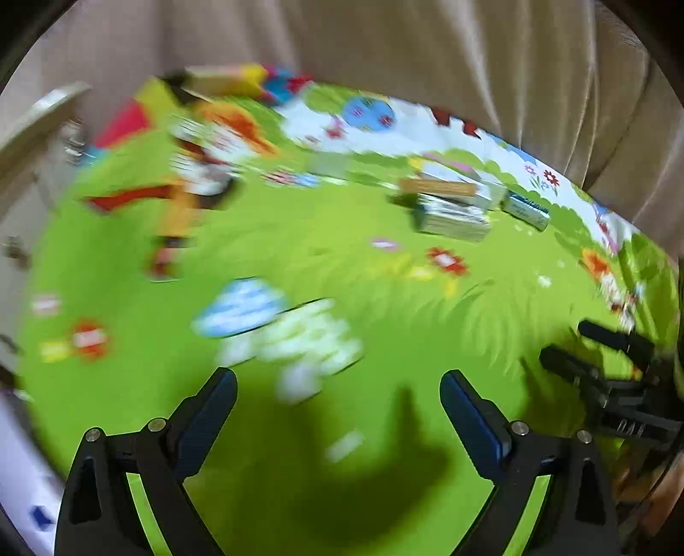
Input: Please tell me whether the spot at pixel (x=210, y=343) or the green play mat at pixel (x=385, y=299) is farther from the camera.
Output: the green play mat at pixel (x=385, y=299)
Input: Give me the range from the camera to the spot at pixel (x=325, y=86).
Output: ~39.0cm
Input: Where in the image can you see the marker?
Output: no marker in this image
